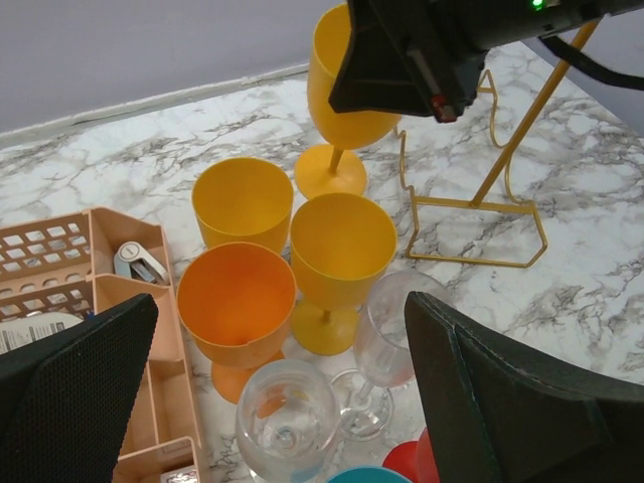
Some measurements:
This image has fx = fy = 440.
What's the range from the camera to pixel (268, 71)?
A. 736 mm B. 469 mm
A. 736 mm
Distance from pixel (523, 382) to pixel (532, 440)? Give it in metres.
0.009 m
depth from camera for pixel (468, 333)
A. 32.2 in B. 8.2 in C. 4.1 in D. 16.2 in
C. 4.1 in
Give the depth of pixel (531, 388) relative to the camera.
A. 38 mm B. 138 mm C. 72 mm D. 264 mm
C. 72 mm
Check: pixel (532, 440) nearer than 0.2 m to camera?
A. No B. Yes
B. Yes
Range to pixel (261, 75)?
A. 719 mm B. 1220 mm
A. 719 mm
